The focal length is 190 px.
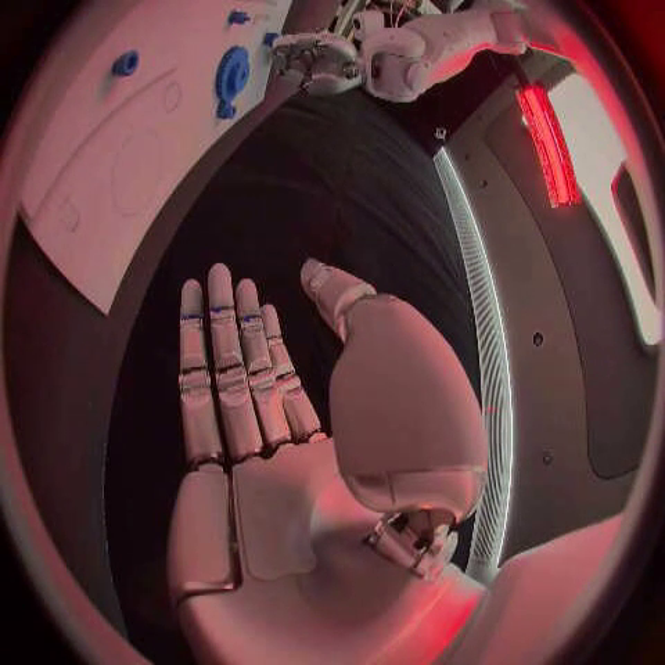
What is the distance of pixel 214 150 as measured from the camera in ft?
0.633
